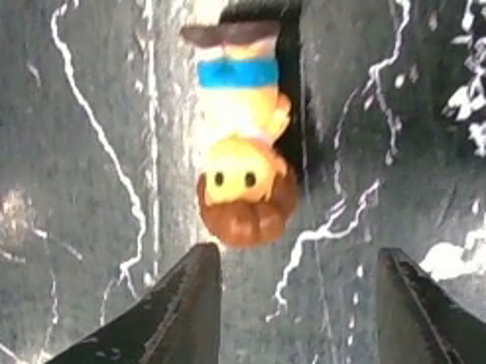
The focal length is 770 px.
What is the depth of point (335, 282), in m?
0.196
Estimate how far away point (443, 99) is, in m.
0.174
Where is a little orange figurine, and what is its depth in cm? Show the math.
Position in the image: (248, 187)
Endpoints: (231, 24), (253, 245)
Size in pixels = √((253 − 231)² + (245 − 24)²) = 222 px
Actual size ≈ 4.8 cm
Distance from the camera = focal length × actual size ÷ size in pixels = 770 × 4.8 ÷ 222 = 16.6 cm
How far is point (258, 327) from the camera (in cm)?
20.6
